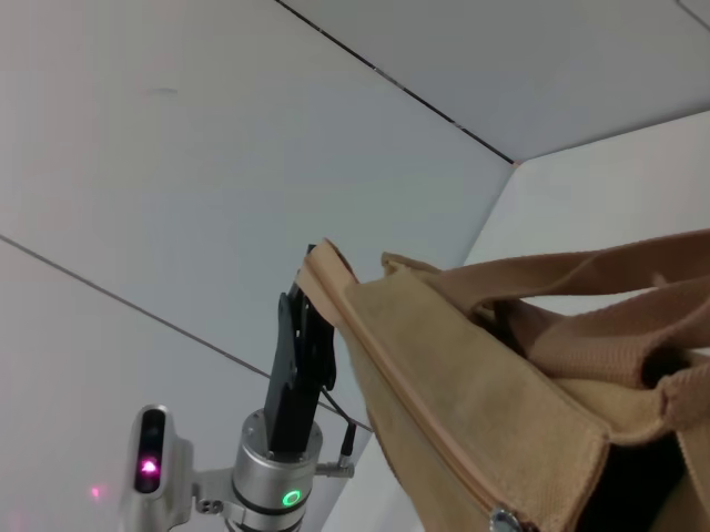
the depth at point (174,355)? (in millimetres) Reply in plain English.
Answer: Point (174,355) sits about 790 millimetres away.
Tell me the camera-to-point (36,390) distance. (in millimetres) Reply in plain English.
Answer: Close to 749 millimetres.
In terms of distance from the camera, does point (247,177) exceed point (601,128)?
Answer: yes
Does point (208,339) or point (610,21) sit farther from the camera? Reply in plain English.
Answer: Point (208,339) is more distant.
